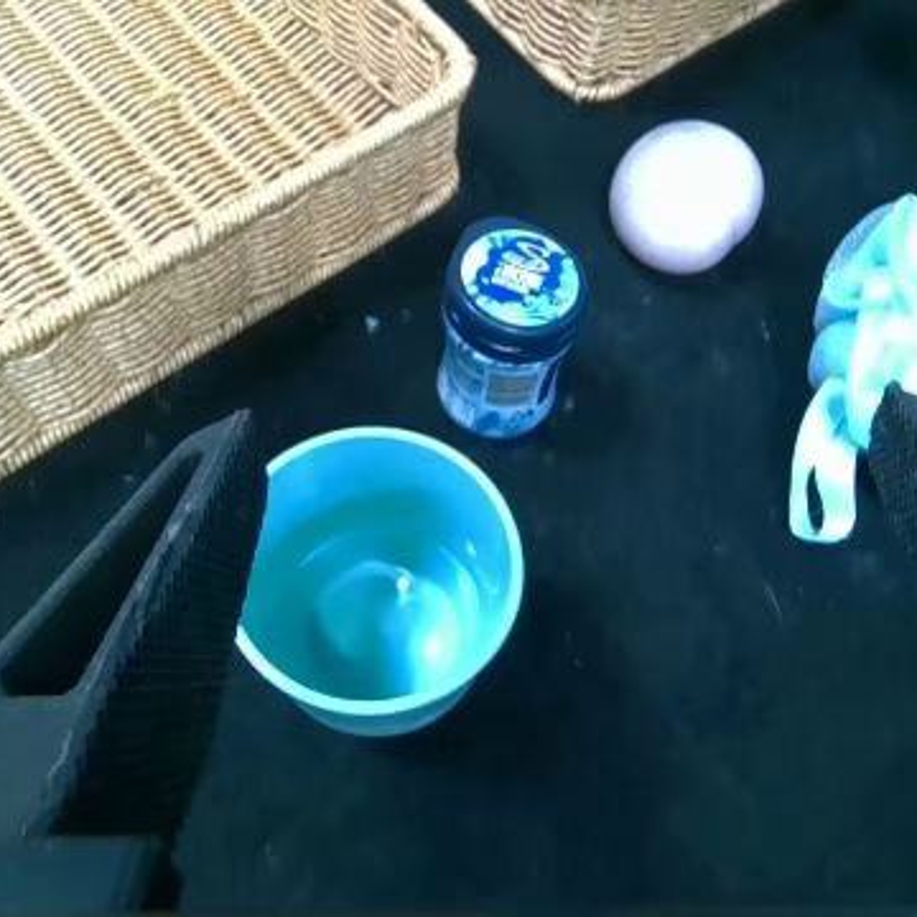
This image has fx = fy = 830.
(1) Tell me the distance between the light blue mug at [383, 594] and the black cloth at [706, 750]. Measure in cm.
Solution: Estimated: 12.9 cm.
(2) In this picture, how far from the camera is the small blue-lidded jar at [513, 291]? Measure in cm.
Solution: The small blue-lidded jar at [513, 291] sits about 27.5 cm away.
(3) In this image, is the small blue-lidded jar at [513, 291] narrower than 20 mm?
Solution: no
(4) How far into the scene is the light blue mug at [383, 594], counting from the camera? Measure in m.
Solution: About 0.301 m.
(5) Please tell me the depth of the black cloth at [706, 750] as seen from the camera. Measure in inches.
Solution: The depth is 11.6 in.
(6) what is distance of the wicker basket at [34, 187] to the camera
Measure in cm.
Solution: 35.7 cm, roughly.
